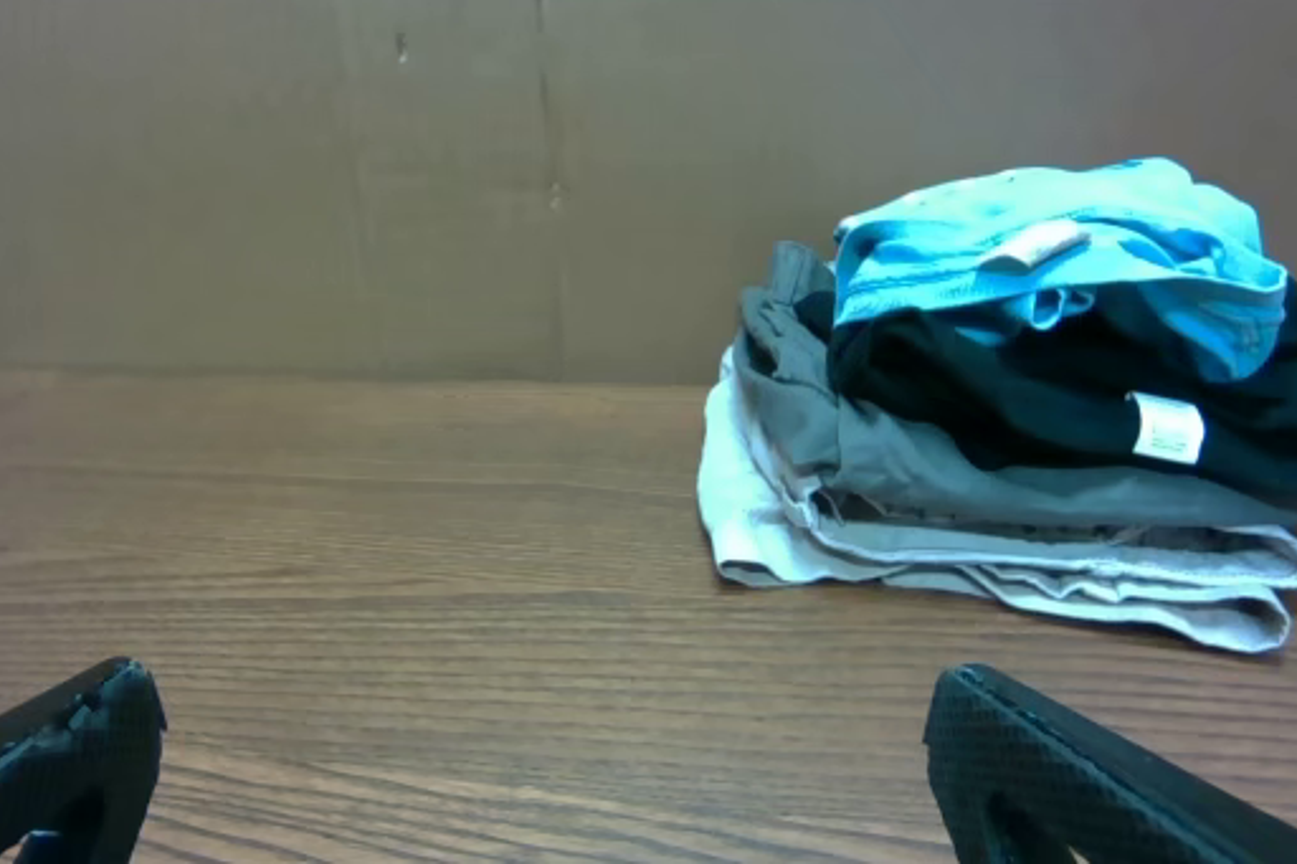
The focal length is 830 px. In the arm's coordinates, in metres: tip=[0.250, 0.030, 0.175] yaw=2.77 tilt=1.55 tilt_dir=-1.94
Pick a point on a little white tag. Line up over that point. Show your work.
Little white tag: at (1171, 419)
Where the gripper would land: below the image
Gap right in the image ≈ 0.276 m
Gap up in the image ≈ 0.257 m
Image right, in the arm's axes = (cos(yaw), sin(yaw)) = (cos(2.77), sin(2.77)) = (-0.932, 0.363)
Image up, in the arm's axes = (-sin(yaw), cos(yaw)) = (-0.363, -0.932)
Move = gap right * image right + gap up * image up = 0.276 * (-0.932, 0.363) + 0.257 * (-0.363, -0.932) = (-0.351, -0.139) m
Target = tip + move = (0.250, 0.030) + (-0.351, -0.139) = (-0.101, -0.109) m
Length of the move = sqrt((-0.351)^2 + (-0.139)^2) = 0.378 m
Already lined up (within 0.02 m)? 0.378 >= 0.02, so no
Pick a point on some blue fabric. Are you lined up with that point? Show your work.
Blue fabric: at (1171, 244)
Where the gripper would land: below the image
Gap right in the image ≈ 0.278 m
Gap up in the image ≈ 0.290 m
Image right, in the arm's axes = (cos(yaw), sin(yaw)) = (cos(2.77), sin(2.77)) = (-0.932, 0.363)
Image up, in the arm's axes = (-sin(yaw), cos(yaw)) = (-0.363, -0.932)
Move = gap right * image right + gap up * image up = 0.278 * (-0.932, 0.363) + 0.290 * (-0.363, -0.932) = (-0.364, -0.169) m
Target = tip + move = (0.250, 0.030) + (-0.364, -0.169) = (-0.114, -0.139) m
Length of the move = sqrt((-0.364)^2 + (-0.169)^2) = 0.401 m
Lined up (within 0.02 m)? 0.401 >= 0.02, so no
